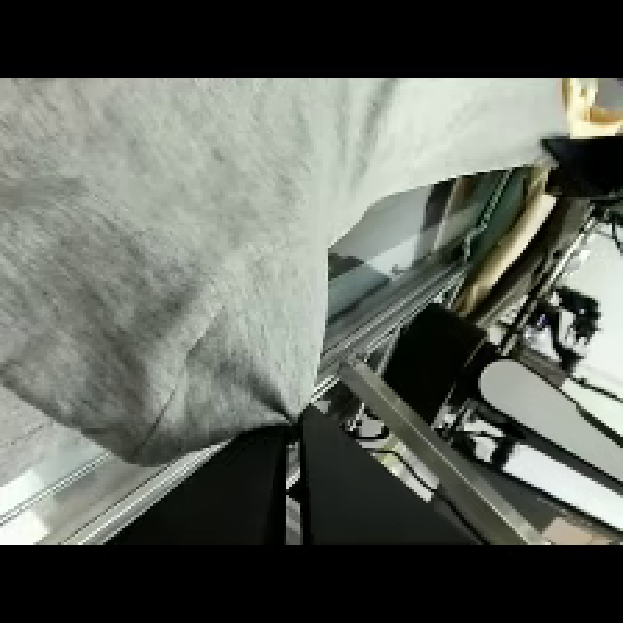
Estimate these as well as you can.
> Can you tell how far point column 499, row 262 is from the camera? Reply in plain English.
I'd say 83.9cm.
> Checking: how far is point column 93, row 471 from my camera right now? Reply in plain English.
It's 31.2cm away.
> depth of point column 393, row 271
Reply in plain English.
Roughly 60.1cm from the viewpoint.
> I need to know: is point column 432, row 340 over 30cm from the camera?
Yes.
